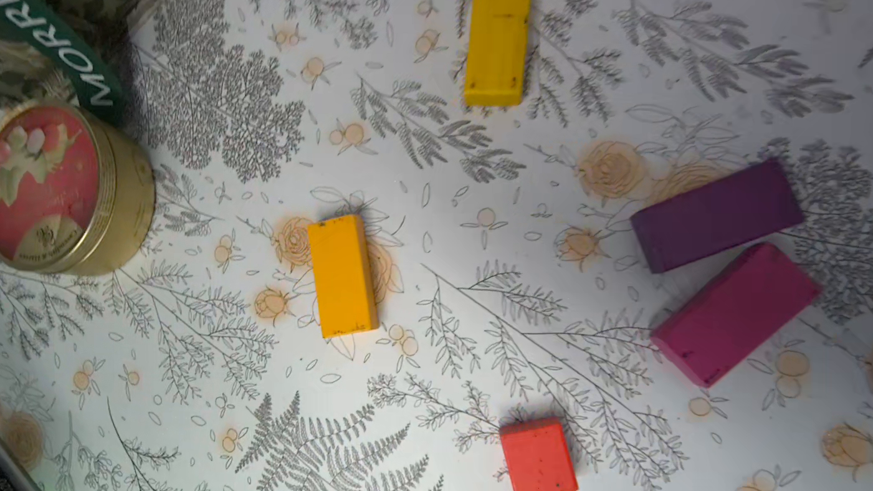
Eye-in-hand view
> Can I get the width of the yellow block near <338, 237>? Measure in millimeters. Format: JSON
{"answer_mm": 32}
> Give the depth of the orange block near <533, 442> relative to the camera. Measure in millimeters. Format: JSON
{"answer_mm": 204}
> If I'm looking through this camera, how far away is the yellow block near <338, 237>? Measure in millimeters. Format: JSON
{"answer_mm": 232}
